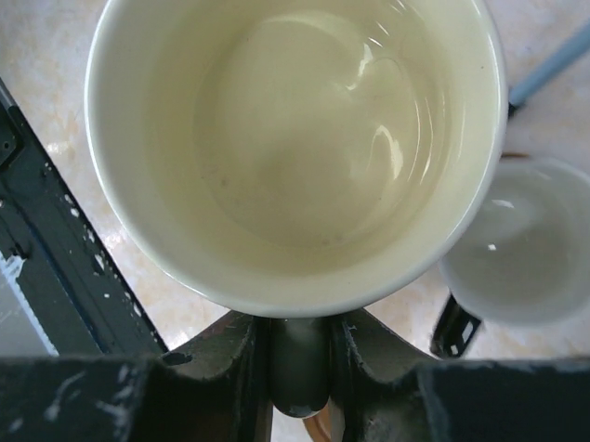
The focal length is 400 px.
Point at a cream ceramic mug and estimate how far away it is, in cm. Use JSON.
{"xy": [295, 175], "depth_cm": 13.5}
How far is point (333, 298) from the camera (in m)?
0.096
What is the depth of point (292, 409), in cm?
10.5
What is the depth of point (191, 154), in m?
0.122
